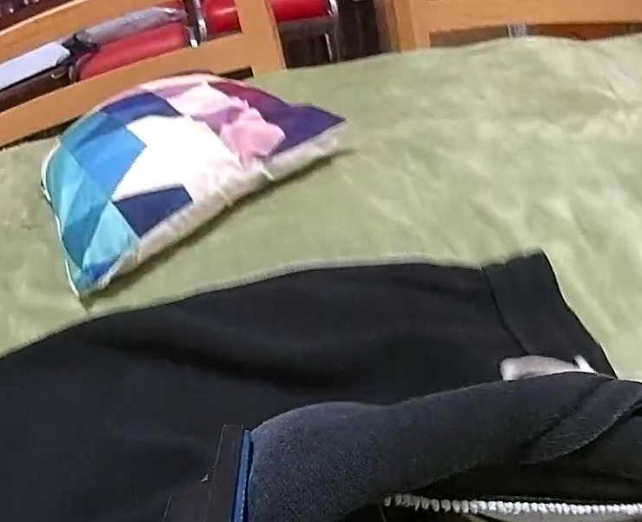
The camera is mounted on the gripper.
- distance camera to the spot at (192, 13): 156 centimetres.
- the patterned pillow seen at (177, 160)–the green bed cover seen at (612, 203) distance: 46 centimetres.
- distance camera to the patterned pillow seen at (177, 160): 55 centimetres.
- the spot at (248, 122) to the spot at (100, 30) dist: 131 centimetres.
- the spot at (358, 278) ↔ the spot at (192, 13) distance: 148 centimetres.
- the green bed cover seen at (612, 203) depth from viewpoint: 51 centimetres.
